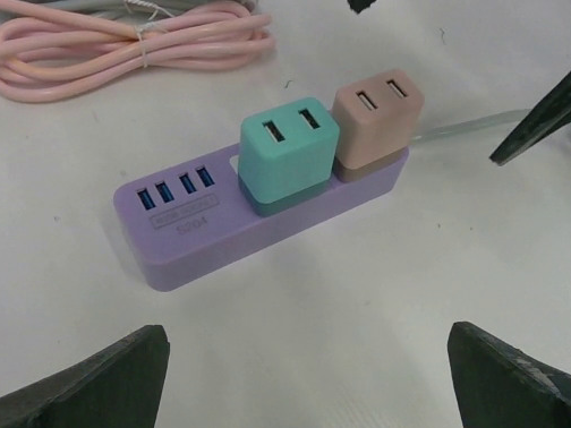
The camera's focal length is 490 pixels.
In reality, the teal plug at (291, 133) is 0.048 m wide.
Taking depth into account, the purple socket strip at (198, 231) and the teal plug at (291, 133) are 0.065 m apart.
